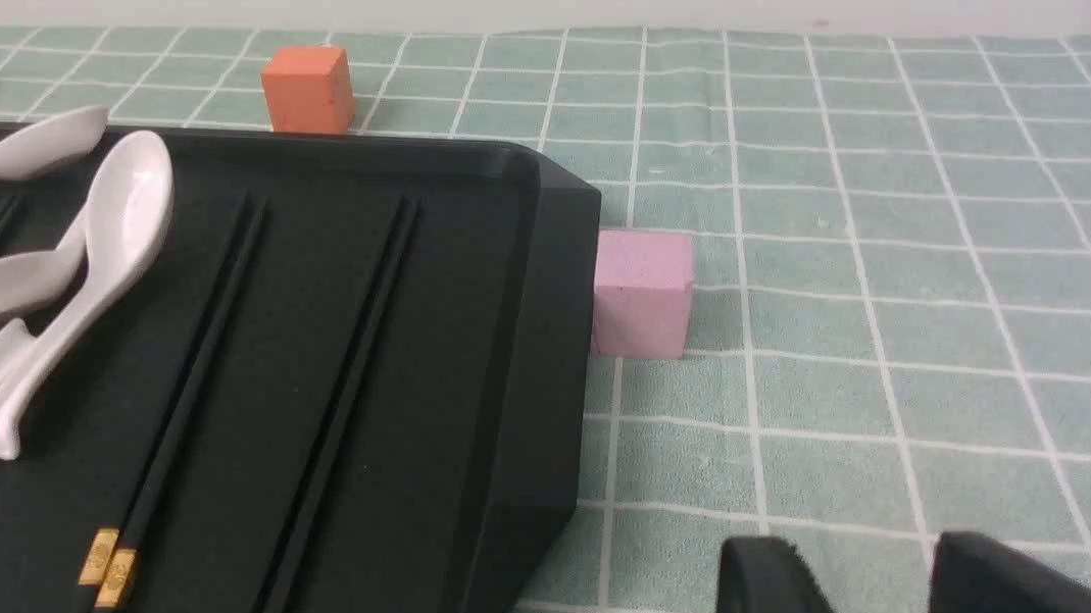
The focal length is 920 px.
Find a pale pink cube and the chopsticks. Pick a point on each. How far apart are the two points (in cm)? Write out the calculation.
Pale pink cube: pixel (640, 295), depth: about 35.0 cm
Chopsticks: pixel (174, 409), depth: about 35.1 cm
Offset across the image: about 18.1 cm
Depth offset = 35.1 - 35.0 = 0.1 cm
Total distance = sqrt(offset across the image^2 + depth offset^2) = sqrt(18.1^2 + 0.1^2) = 18.1 cm
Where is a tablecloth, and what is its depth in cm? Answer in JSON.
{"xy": [837, 337], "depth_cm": 37.6}
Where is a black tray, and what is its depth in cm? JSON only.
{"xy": [530, 337], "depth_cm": 33.2}
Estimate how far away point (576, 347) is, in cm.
32.7
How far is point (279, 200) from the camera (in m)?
0.453
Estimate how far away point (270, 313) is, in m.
0.392
